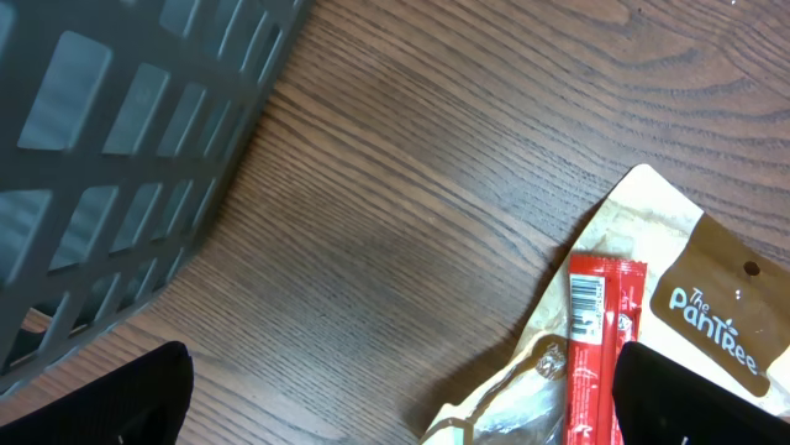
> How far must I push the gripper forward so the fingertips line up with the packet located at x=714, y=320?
85 mm.
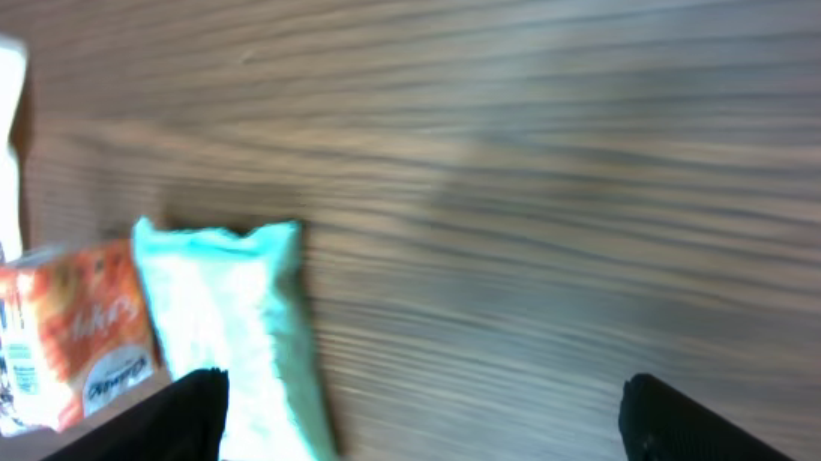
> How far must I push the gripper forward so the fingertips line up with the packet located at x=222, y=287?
88 mm.
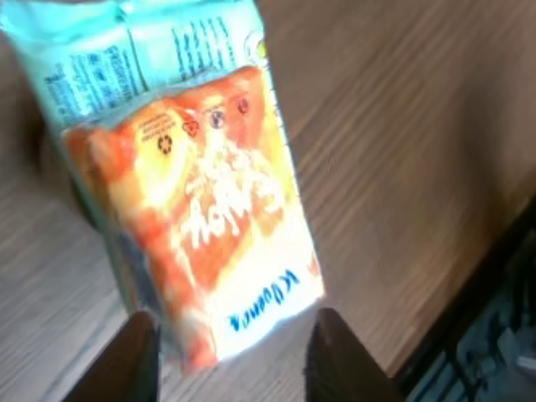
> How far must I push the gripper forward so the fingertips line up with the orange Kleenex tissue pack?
47 mm.
